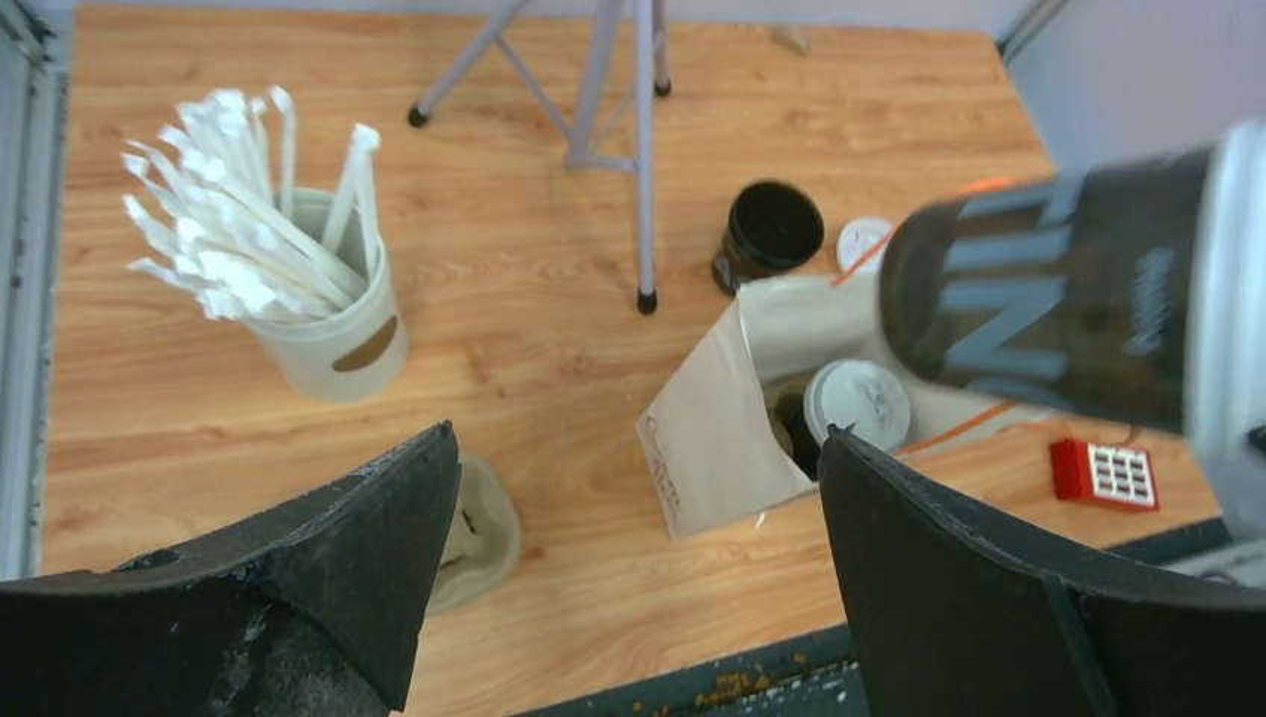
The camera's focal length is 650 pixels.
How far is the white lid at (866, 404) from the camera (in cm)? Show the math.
Actual size ≈ 8.7 cm
Opposite edges: (804, 397), (910, 409)
Apparent size = √((910 - 804)² + (409 - 397)²) = 107 px
Depth = focal length × actual size / apparent size = 650 × 8.7 / 107 = 52.9 cm
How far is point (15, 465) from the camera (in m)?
0.488
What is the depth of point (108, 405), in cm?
49.9
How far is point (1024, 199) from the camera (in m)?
0.182
